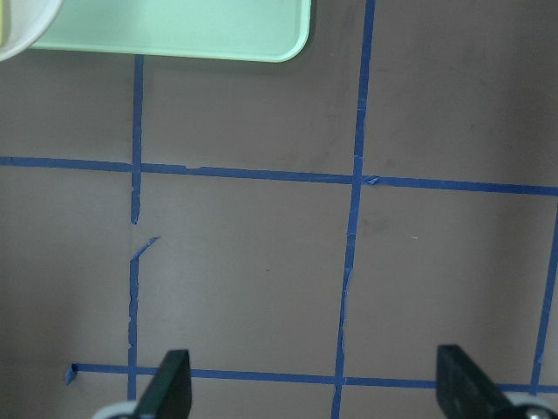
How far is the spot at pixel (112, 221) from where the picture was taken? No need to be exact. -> roughly 18 in
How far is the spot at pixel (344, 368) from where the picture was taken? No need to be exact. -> roughly 19 in
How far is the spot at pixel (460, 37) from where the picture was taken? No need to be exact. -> roughly 17 in
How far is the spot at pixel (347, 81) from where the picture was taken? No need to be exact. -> roughly 17 in
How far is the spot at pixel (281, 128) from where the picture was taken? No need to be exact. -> roughly 17 in
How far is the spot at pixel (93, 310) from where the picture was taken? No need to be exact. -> roughly 18 in
